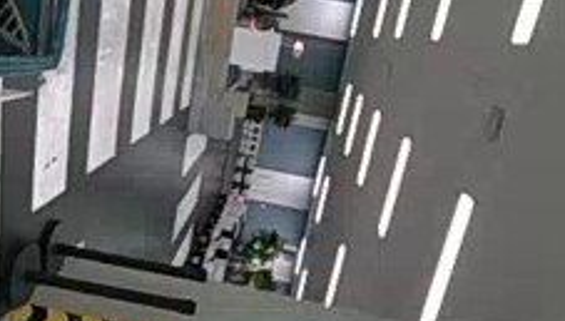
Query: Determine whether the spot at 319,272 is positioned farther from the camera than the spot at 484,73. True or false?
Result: True
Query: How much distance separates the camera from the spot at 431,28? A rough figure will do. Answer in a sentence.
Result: Measured from the camera, the spot at 431,28 is 22 ft away.
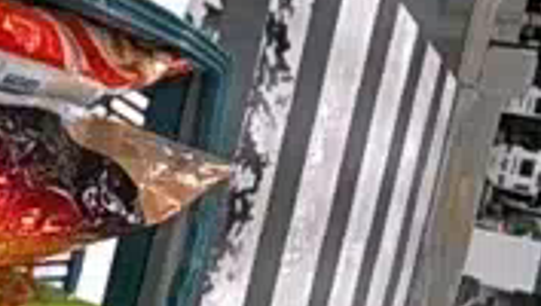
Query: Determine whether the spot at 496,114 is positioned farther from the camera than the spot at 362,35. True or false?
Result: True
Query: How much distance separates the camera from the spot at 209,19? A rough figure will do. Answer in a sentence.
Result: Measured from the camera, the spot at 209,19 is 7 ft away.
